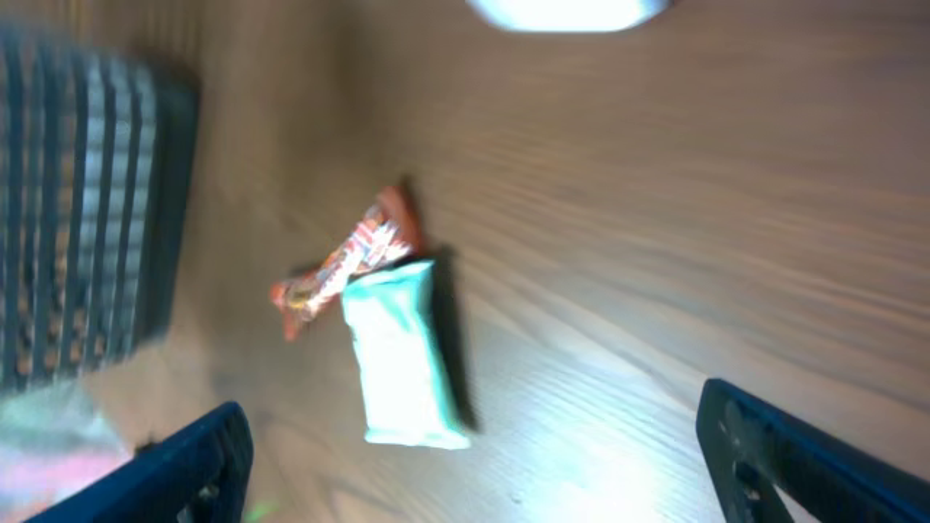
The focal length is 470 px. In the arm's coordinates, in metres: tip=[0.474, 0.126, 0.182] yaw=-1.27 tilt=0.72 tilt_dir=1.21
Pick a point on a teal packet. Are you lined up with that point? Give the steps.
Teal packet: at (411, 414)
Where the gripper would land if lowered vertically: (664, 323)
Error right in the picture ≈ -0.156 m
Error up in the picture ≈ -0.074 m
Picture right, in the arm's axes = (cos(yaw), sin(yaw)) = (cos(-1.27), sin(-1.27)) = (0.296, -0.955)
Picture up, in the arm's axes = (-sin(yaw), cos(yaw)) = (0.955, 0.296)
Move = error right × picture right + error up × picture up = -0.156 × (0.296, -0.955) + (-0.074) × (0.955, 0.296) = (-0.117, 0.127) m
Target = tip + move = (0.474, 0.126) + (-0.117, 0.127) = (0.357, 0.253) m
Distance to move = √((-0.117)² + 0.127²) = 0.173 m
Lined up (within 0.02 m)? 0.173 ≥ 0.02, so no
